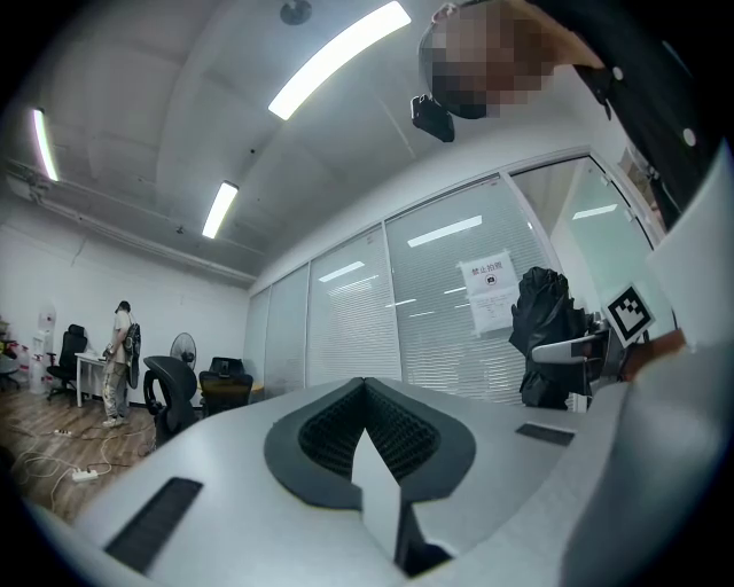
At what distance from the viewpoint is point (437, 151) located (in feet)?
4.524

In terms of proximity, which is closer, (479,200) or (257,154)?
(479,200)

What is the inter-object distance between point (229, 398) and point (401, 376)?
1560 mm

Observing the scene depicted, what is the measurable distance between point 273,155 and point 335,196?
104.0 cm

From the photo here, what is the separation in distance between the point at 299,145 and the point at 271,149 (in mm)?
398

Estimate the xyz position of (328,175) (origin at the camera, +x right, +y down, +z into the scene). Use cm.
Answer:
(-53.3, -168.4, 215.8)

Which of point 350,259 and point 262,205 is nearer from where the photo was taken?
point 350,259

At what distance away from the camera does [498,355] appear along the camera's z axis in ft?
2.639

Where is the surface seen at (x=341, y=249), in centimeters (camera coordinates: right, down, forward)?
(-26.8, -48.1, 181.8)

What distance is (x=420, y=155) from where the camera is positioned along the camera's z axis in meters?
1.498

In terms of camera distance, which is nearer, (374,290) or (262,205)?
(374,290)

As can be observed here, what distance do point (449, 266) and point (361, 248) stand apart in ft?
2.761

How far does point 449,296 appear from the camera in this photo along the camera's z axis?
105.8 cm

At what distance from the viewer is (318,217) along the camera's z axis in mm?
2290

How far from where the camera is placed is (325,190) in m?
2.384

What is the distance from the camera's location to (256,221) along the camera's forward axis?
9.181ft

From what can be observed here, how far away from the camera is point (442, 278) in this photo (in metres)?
1.113
